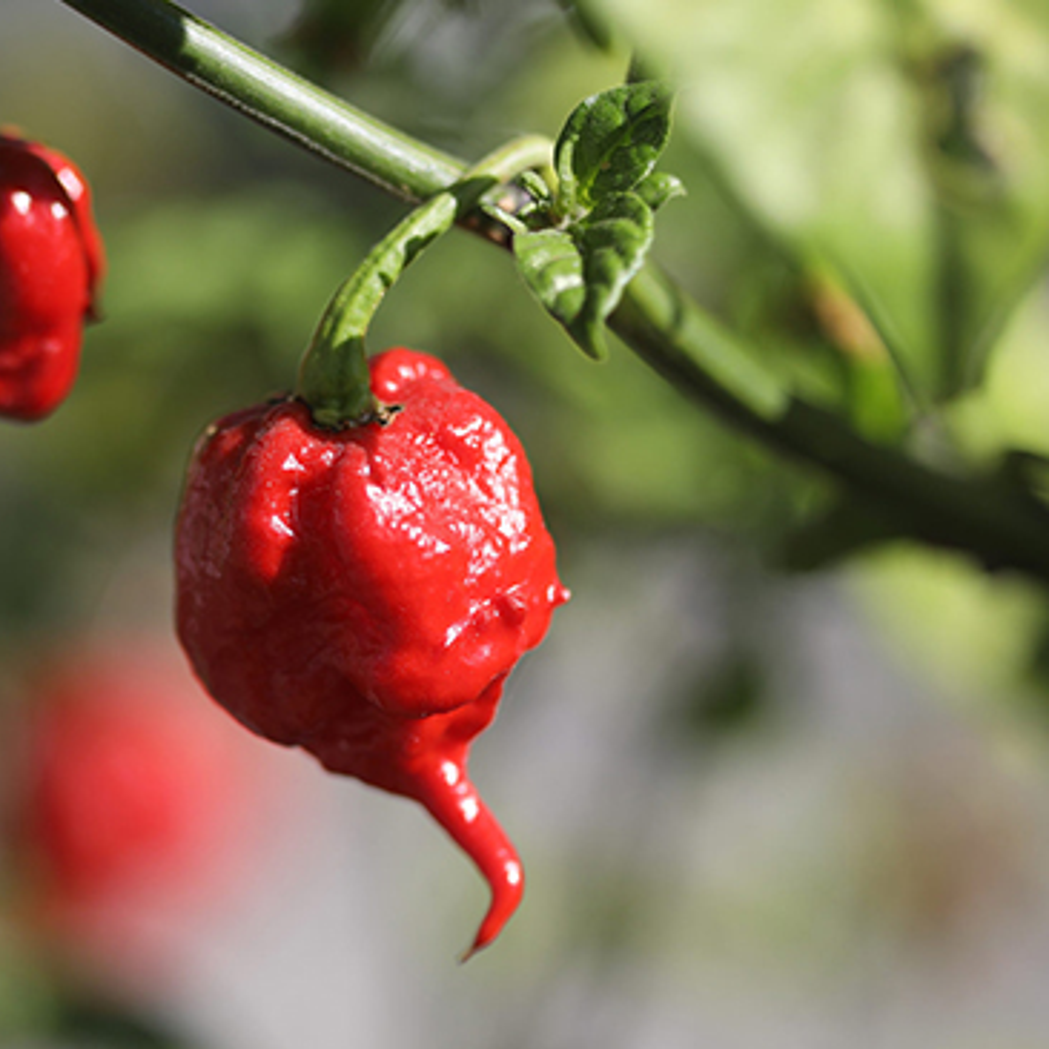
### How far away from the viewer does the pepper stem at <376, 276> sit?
Approximately 195 mm.

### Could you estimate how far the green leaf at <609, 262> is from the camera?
The camera is 180 mm from the green leaf at <609, 262>.

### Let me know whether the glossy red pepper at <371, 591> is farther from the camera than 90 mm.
yes

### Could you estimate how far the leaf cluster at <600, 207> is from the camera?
I'd estimate 197 mm.

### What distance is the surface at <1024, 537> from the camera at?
249 mm.

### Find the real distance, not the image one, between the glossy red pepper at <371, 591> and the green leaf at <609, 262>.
roughly 42 mm

